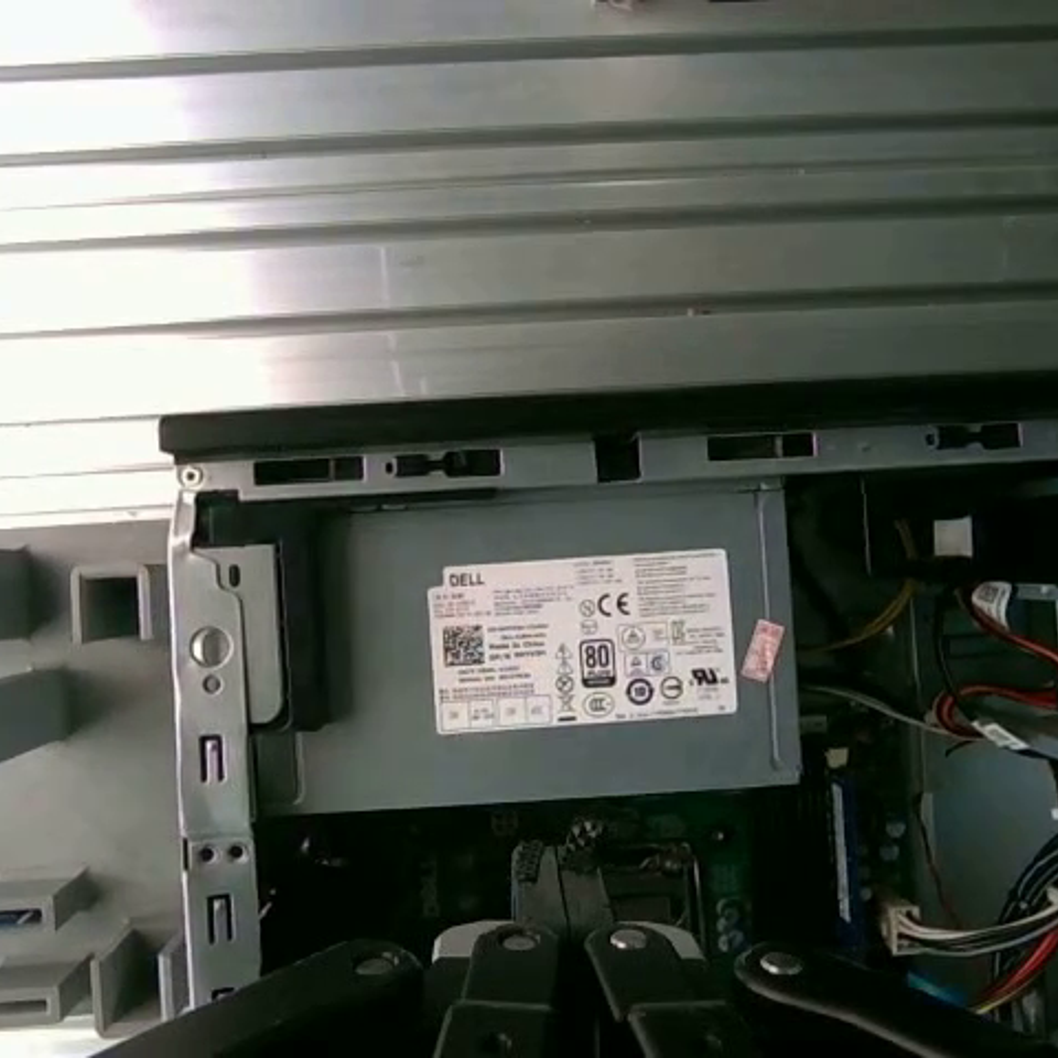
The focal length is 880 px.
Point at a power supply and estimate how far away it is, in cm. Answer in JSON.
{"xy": [541, 651], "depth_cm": 22.3}
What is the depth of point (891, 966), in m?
0.344
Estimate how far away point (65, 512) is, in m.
0.378
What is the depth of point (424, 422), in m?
0.212
